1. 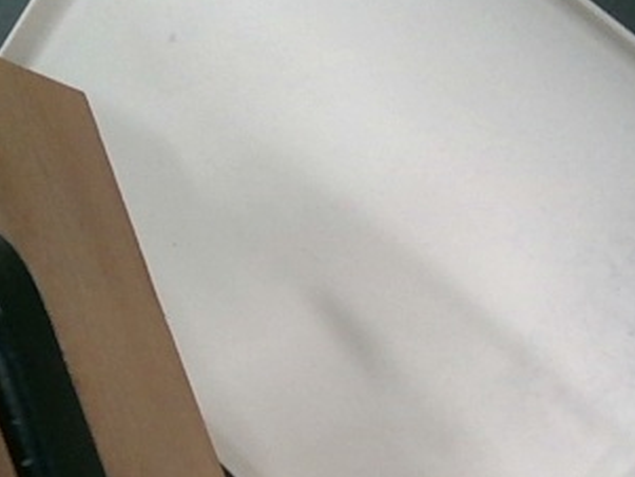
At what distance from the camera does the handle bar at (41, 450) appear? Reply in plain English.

From where the picture was taken, the handle bar at (41, 450) is about 121 mm away.

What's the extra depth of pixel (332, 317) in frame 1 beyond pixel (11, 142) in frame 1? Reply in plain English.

Subtracting the depth of pixel (11, 142) in frame 1 from that of pixel (332, 317) in frame 1 gives 160 mm.

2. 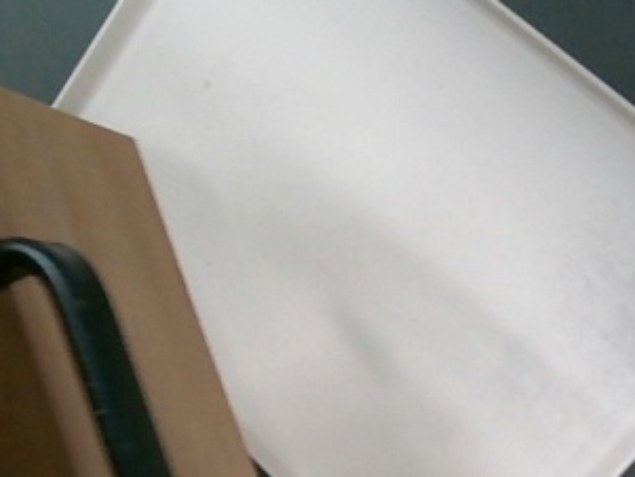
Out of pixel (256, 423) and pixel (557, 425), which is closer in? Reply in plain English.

Between pixel (256, 423) and pixel (557, 425), the one closer to the camera is pixel (557, 425).

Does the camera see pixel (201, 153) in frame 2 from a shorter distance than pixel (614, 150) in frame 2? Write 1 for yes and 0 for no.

0

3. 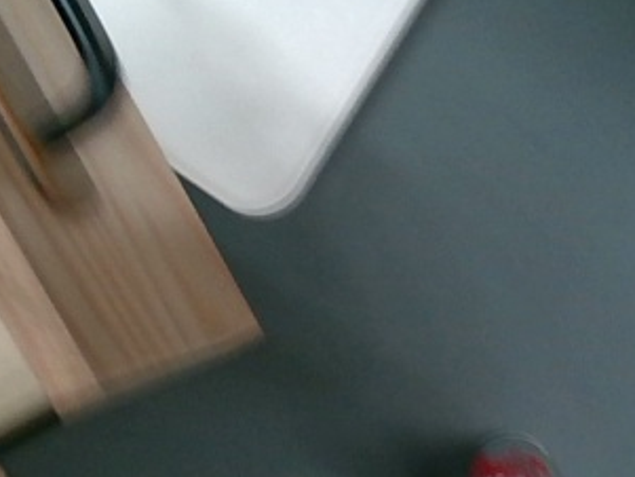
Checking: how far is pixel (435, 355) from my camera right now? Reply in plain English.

Pixel (435, 355) is at a depth of 501 mm.

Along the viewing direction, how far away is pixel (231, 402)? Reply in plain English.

The camera sees pixel (231, 402) at a depth of 536 mm.

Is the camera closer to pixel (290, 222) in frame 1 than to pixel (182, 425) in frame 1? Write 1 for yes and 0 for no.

0

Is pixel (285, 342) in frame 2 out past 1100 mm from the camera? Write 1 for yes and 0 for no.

0

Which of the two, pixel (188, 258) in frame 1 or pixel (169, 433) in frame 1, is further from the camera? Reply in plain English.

Comparing pixel (169, 433) in frame 1 and pixel (188, 258) in frame 1, the more distant object is pixel (188, 258) in frame 1.

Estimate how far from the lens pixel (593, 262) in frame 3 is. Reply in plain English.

The camera is separated from pixel (593, 262) in frame 3 by 474 mm.

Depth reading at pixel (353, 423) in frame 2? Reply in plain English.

Pixel (353, 423) in frame 2 has a depth from the camera of 433 mm.

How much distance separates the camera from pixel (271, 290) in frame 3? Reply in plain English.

From the lens, pixel (271, 290) in frame 3 is about 525 mm away.

